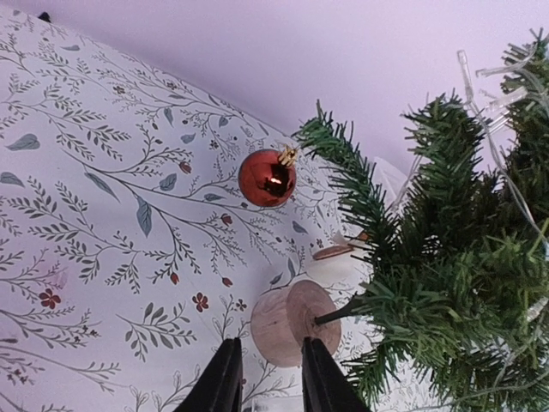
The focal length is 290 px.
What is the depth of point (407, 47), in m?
0.456
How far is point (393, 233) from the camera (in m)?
0.205
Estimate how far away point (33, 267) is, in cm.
15.2
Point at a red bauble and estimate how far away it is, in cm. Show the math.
Pixel: (266, 180)
Edges: (238, 178), (295, 178)
Size in pixels = 295 - 238 = 57 px
True size: about 4.3 cm
Distance = focal length * true size / size in pixels = 290 * 4.3 / 57 = 21.9 cm
